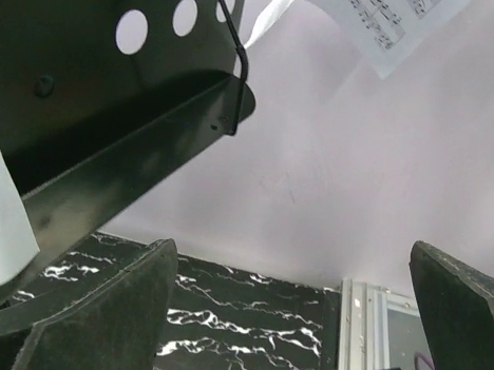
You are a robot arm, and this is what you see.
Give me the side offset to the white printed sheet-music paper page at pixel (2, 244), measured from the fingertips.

10.9 cm to the left

